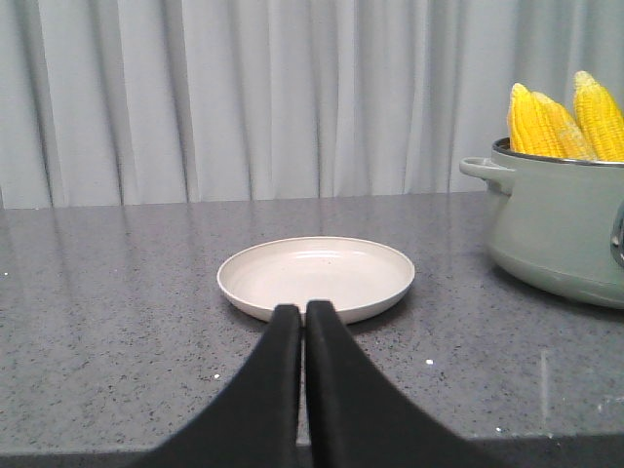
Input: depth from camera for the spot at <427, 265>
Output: That's 55.2 cm.
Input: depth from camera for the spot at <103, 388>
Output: That's 35.2 cm.
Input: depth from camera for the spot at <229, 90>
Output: That's 85.2 cm.
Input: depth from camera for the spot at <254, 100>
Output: That's 87.0 cm.
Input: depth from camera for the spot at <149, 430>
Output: That's 30.6 cm.
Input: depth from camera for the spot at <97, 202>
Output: That's 91.0 cm.
